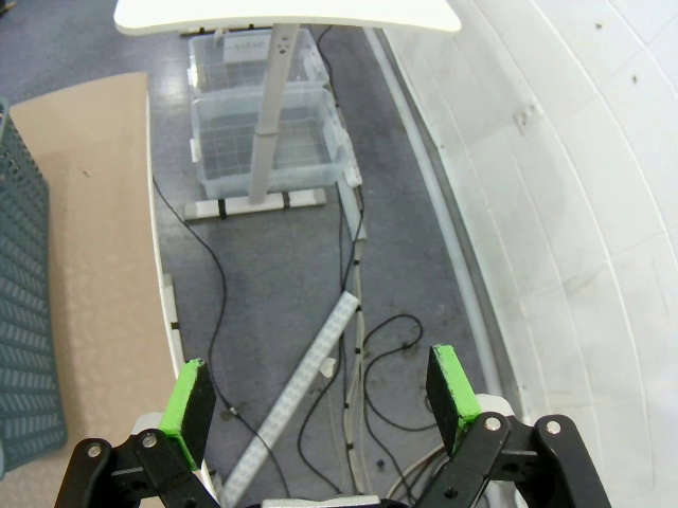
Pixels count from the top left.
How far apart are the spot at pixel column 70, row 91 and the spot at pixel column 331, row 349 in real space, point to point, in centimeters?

102.9 cm.

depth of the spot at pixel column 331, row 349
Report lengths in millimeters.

1214 mm.

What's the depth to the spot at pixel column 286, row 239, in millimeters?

1314 mm.

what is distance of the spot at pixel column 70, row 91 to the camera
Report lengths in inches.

14.3 in.

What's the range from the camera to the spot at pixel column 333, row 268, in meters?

1.320 m.

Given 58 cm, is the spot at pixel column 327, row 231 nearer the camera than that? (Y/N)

N.

